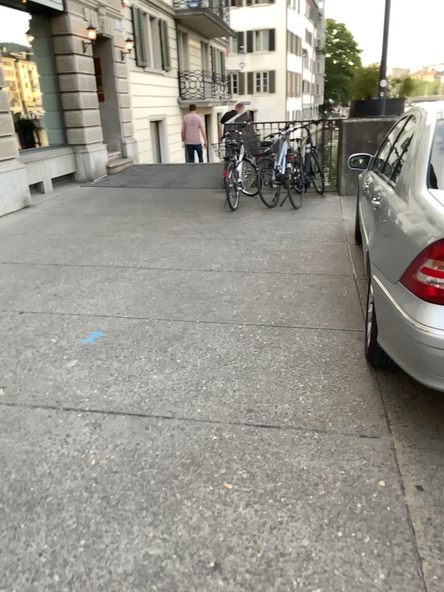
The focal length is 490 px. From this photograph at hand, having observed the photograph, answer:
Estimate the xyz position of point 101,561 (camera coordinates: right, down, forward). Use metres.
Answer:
(-0.41, 0.90, 1.65)

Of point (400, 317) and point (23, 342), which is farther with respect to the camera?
point (23, 342)

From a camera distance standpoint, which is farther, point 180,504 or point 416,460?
point 416,460

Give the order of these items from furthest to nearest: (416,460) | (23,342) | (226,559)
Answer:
(23,342)
(416,460)
(226,559)

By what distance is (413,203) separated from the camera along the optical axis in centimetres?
221

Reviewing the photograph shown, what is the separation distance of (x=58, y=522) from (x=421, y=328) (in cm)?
153

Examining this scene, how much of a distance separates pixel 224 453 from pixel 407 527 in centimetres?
77

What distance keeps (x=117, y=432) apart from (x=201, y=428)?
0.39m

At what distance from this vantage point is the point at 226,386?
2.64 metres

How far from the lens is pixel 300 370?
9.16 ft

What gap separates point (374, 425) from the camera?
230 centimetres

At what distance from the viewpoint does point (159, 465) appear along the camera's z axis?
2.08 meters

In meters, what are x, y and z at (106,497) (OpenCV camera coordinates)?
(-0.45, 0.79, 1.91)

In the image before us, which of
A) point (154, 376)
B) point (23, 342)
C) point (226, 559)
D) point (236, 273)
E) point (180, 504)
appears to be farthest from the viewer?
point (236, 273)

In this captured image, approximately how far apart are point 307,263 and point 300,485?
9.41 feet

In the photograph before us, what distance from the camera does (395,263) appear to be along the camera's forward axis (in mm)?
2113

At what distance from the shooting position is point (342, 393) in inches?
101

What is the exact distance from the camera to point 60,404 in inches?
99.0

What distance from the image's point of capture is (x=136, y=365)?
288 cm

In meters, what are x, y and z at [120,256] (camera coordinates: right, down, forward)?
(-1.01, -0.37, 4.85)

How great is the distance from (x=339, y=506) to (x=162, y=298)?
7.68ft

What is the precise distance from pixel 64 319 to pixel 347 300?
209 centimetres

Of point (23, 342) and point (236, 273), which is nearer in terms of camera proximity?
point (23, 342)
